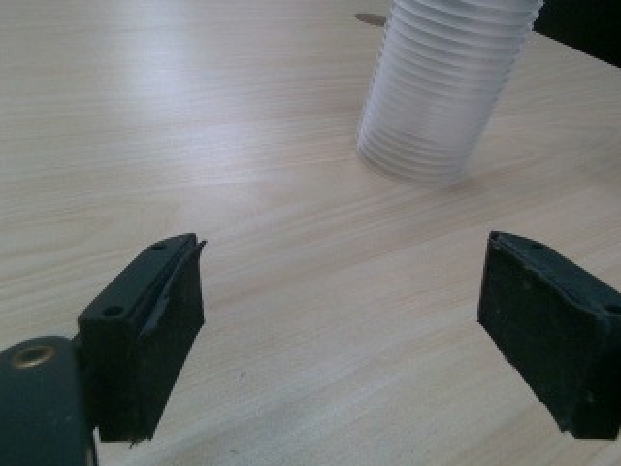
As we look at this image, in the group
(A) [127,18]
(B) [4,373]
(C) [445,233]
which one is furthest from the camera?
(A) [127,18]

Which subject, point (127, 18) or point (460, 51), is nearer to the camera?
point (460, 51)

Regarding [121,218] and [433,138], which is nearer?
[121,218]

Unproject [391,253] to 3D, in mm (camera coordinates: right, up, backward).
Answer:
(38, -10, -199)

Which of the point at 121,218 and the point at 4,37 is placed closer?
the point at 121,218

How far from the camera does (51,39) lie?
0.31m

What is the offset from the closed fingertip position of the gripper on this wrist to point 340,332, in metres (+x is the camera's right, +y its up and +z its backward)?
(0.004, -0.031, -0.048)

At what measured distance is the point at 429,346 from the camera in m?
0.16

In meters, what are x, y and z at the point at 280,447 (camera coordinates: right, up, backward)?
(-0.009, -0.065, -0.127)

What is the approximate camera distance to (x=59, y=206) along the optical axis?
186 millimetres

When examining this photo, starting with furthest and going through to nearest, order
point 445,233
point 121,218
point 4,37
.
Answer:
1. point 4,37
2. point 445,233
3. point 121,218

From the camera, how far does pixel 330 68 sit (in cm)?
35.7

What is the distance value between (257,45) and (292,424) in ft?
1.08

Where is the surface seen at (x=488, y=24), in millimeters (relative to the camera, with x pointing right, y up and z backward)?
(80, 94, -191)

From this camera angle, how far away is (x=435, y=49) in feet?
0.66

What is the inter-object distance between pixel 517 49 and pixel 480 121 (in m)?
0.04

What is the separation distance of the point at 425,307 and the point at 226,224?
0.315ft

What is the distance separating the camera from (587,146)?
32.7 centimetres

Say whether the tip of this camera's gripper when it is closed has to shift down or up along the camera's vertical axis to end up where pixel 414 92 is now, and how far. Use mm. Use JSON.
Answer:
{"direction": "up", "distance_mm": 79}

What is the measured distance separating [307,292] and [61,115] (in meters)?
0.18

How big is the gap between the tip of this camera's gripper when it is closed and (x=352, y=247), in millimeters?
85

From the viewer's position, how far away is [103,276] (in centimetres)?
16.2

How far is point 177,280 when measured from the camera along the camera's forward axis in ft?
0.27

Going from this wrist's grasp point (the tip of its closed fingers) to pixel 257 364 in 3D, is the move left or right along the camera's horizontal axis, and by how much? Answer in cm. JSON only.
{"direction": "left", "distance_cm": 2.6}

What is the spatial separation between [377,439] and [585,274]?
85 mm

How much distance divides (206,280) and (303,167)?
0.321 ft

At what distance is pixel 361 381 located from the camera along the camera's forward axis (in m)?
0.15
